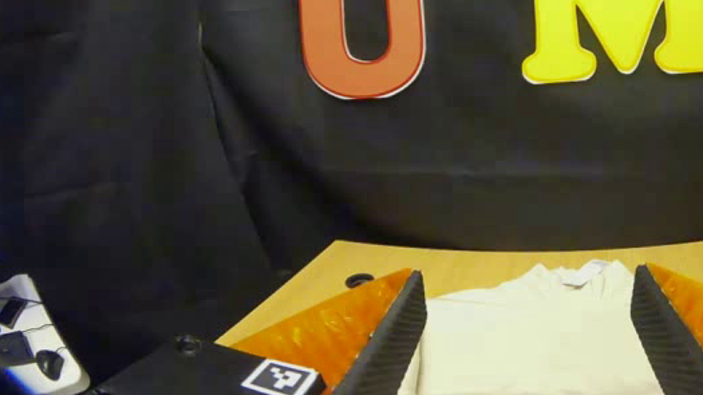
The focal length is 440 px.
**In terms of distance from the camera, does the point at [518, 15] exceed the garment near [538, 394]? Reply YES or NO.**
YES

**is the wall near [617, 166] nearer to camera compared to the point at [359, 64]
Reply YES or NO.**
YES

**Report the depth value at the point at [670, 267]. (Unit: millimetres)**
roughly 524 mm

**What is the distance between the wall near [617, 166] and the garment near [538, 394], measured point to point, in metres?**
roughly 0.401 m

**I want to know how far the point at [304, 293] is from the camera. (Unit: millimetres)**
roughly 788 mm

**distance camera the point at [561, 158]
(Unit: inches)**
roughly 23.4 in

